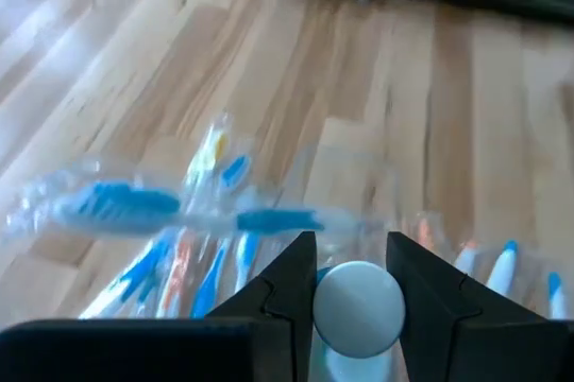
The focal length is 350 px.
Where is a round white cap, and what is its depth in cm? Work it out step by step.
Location: (358, 306)
Endpoints: (358, 261), (358, 357)
Size in the image = 357 - 261 = 96 px
Actual size ≈ 2.3 cm
Depth = focal length · actual size / size in the image = 350 · 2.3 / 96 = 8.4 cm
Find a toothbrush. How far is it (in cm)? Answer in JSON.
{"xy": [500, 280], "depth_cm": 24.4}
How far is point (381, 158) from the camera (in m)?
0.295
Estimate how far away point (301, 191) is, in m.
0.275
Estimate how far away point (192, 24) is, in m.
0.361
